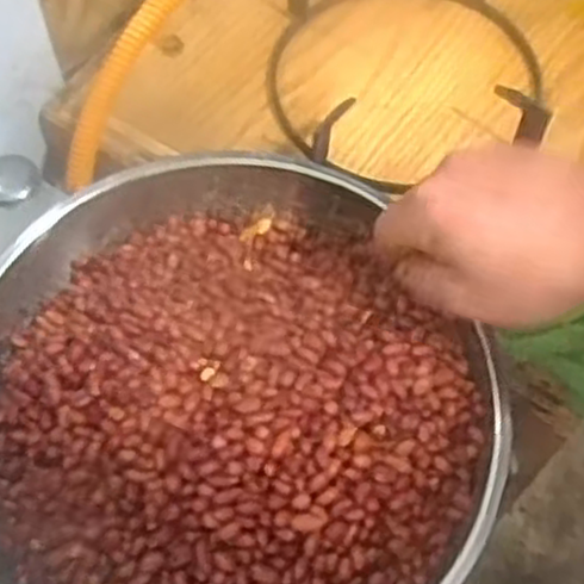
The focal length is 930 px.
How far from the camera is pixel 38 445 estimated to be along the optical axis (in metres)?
0.471

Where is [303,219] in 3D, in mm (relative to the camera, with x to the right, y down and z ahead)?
(7, -44, 561)

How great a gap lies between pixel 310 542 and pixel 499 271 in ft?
0.498

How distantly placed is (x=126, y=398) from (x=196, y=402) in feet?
0.112

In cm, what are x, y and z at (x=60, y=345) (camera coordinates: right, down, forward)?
(-12.5, 2.8, 50.0)

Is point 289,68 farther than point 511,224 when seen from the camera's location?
Yes

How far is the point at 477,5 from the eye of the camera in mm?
674

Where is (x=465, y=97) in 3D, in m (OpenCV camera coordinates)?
(0.119, -0.135, 0.642)

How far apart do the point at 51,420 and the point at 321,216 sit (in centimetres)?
19.8

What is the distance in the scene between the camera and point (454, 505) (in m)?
0.470

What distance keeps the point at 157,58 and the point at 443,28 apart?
8.29 inches

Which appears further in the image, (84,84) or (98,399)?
(84,84)

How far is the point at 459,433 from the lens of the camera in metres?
0.479

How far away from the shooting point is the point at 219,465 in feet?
1.468

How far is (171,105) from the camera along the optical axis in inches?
25.06

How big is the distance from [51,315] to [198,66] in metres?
0.230

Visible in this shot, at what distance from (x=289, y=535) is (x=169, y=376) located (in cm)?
9.7

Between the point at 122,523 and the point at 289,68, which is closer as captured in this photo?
the point at 122,523

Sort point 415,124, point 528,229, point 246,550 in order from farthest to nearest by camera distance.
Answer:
1. point 415,124
2. point 246,550
3. point 528,229

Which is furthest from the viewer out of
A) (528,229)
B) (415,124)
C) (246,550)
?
(415,124)

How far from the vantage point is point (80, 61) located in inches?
25.52

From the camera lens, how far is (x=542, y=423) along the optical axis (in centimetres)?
54.5

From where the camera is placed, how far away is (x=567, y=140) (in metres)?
0.639
